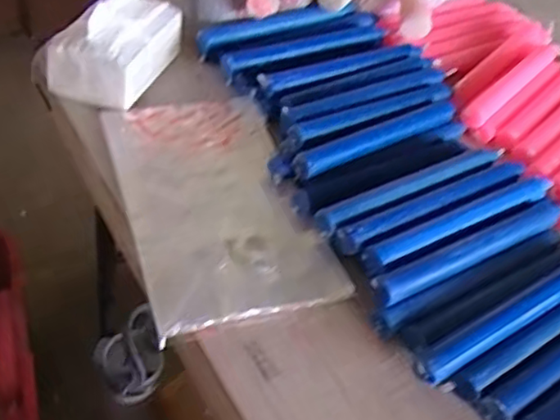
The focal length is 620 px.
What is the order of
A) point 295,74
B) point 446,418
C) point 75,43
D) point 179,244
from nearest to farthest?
1. point 446,418
2. point 179,244
3. point 75,43
4. point 295,74

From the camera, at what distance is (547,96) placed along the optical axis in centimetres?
72.8

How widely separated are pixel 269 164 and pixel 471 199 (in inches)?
6.81

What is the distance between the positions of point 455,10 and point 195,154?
1.463ft

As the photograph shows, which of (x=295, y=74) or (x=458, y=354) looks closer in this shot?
(x=458, y=354)

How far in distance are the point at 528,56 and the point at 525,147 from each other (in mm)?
164

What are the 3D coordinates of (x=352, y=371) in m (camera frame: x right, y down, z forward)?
(0.050, 0.115, 0.452)

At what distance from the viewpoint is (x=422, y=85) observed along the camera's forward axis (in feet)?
2.19

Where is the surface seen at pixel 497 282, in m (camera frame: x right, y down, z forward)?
(0.168, 0.057, 0.517)

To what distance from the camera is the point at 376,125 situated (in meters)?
0.61

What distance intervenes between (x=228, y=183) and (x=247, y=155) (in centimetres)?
4.1

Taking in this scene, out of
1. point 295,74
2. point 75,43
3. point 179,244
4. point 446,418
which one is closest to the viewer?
point 446,418

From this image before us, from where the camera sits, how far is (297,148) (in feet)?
1.87

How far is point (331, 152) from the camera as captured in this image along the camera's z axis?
565 mm

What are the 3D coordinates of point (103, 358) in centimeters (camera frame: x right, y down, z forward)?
(-27.1, 22.8, 92.6)

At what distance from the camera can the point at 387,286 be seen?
1.530ft

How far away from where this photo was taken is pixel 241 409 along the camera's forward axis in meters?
0.42

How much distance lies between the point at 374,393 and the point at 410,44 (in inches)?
16.98

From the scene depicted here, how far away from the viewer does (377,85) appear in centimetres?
65.6

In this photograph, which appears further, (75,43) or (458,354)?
(75,43)

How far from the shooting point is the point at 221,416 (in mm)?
422

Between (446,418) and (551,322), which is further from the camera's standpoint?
(551,322)

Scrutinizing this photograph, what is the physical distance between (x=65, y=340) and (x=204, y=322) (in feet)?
2.57
